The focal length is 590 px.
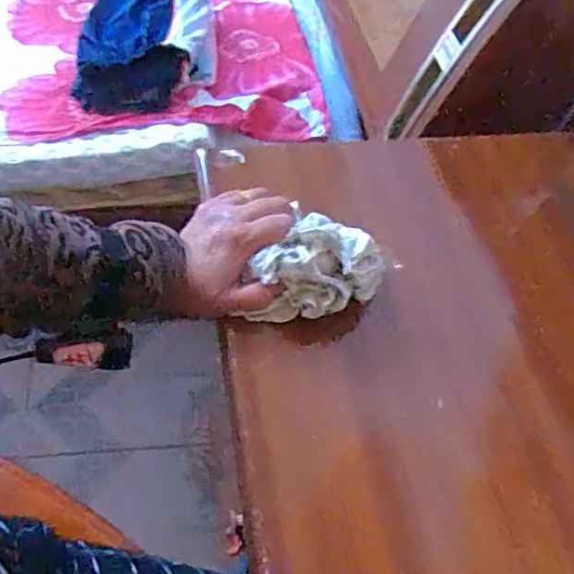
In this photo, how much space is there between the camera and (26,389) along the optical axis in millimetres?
1015

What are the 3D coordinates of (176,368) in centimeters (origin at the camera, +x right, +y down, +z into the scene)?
(-21.5, 14.4, 108.9)

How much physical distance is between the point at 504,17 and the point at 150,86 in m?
0.476

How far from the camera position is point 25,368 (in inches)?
39.94

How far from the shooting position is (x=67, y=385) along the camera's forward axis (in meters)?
1.044

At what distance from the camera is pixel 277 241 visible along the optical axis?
0.422 meters

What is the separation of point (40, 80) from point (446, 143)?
0.622 m

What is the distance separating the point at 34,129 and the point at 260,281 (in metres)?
0.565

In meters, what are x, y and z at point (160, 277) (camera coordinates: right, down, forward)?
(-0.093, -0.009, 0.410)

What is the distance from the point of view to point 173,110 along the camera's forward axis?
83.3 cm

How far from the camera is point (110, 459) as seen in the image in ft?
3.377

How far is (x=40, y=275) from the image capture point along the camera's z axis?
0.354 m

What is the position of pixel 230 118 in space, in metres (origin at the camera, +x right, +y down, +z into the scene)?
(-0.091, -0.251, 0.848)

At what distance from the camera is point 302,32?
0.972 m

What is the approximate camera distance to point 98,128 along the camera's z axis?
32.02 inches
